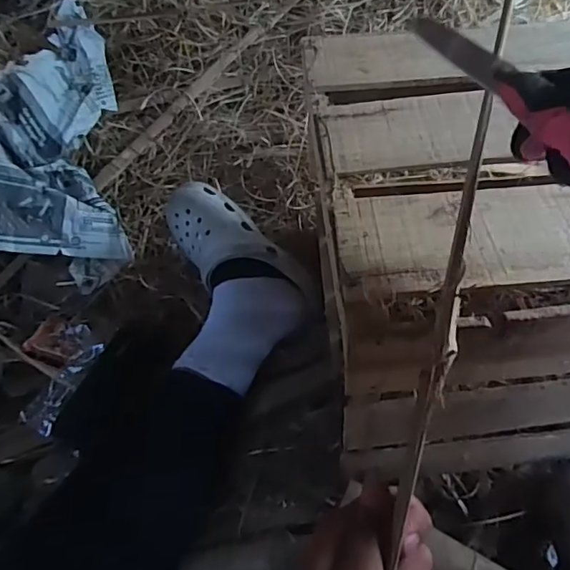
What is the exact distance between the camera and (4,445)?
29.68 inches

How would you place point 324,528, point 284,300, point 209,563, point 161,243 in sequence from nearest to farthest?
point 324,528
point 209,563
point 284,300
point 161,243

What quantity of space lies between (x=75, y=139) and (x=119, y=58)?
23.4cm

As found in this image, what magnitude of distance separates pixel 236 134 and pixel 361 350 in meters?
0.59

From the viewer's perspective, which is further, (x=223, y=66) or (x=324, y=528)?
(x=223, y=66)

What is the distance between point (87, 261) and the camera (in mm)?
813

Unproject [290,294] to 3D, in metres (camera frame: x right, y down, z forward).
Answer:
(0.008, 0.009, 0.702)

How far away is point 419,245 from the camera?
0.37 meters

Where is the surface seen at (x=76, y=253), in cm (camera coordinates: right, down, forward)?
(-30.4, -5.2, 80.1)

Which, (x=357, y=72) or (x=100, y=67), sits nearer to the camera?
(x=357, y=72)

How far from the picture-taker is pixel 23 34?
966 millimetres

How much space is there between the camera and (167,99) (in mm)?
888

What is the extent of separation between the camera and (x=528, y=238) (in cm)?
37.1

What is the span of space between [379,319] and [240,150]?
57.1 cm

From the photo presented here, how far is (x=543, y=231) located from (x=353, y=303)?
0.498 ft

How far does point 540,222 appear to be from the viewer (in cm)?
37.9

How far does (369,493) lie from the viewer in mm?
334

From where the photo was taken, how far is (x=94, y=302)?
82.0 centimetres

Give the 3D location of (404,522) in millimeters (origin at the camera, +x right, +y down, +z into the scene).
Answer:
(67, 129, 314)

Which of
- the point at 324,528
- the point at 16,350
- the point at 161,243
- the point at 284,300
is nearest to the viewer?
the point at 324,528

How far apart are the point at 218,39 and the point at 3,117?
373 mm

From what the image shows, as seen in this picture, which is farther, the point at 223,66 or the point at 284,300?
the point at 223,66

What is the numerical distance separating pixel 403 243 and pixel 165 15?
2.547 ft
